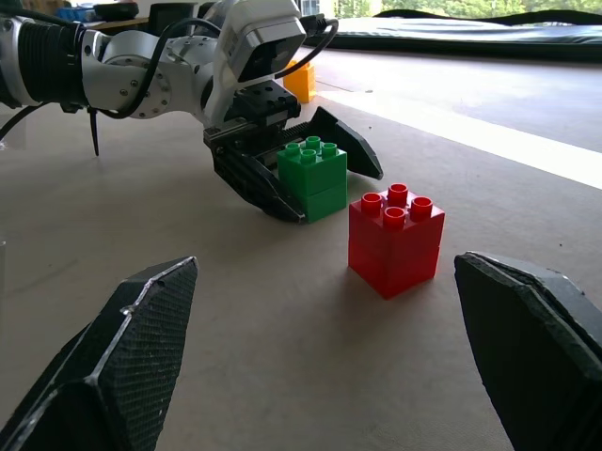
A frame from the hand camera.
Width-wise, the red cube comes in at 4 centimeters.
